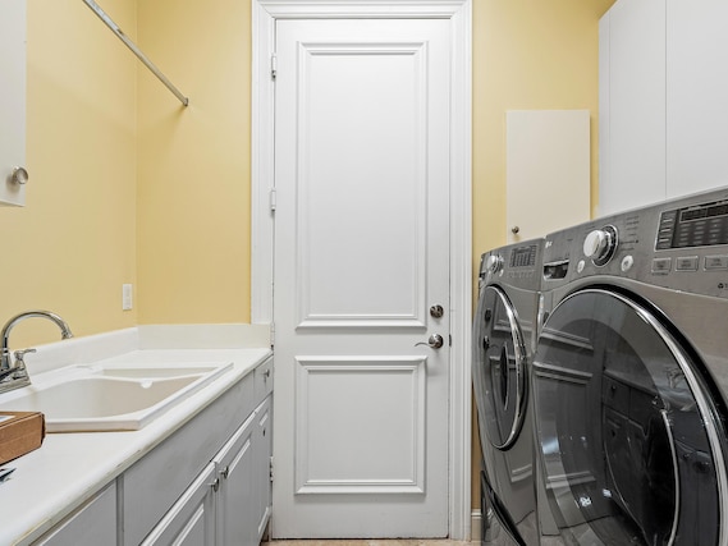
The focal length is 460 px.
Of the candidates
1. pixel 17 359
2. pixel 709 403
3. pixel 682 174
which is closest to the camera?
pixel 709 403

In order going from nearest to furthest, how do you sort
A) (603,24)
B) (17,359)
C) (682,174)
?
(17,359), (682,174), (603,24)

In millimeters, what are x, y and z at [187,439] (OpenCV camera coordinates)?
(-417, 394, 1098)

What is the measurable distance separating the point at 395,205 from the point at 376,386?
0.82m

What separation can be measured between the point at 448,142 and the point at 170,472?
166 centimetres

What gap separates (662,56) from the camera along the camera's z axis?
1.58 m

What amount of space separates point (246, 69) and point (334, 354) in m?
1.34

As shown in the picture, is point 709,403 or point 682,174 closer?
point 709,403

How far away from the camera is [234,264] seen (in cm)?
208

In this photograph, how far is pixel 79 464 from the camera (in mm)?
770

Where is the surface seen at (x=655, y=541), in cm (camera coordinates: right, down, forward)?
(44, 41, 70)

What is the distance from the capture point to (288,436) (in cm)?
206

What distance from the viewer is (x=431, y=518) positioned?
2052 mm

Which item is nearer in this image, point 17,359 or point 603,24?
point 17,359

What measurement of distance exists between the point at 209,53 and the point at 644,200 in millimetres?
1911

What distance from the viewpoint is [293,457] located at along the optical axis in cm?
206

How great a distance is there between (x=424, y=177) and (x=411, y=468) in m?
1.30

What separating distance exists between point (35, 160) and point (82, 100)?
1.20ft

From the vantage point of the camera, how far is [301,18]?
2.07 meters

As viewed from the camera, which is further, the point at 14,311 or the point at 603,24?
the point at 603,24

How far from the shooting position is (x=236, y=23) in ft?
6.82

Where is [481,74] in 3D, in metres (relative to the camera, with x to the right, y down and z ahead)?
(0.53, -0.89, 2.06)

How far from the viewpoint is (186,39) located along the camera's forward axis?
207cm
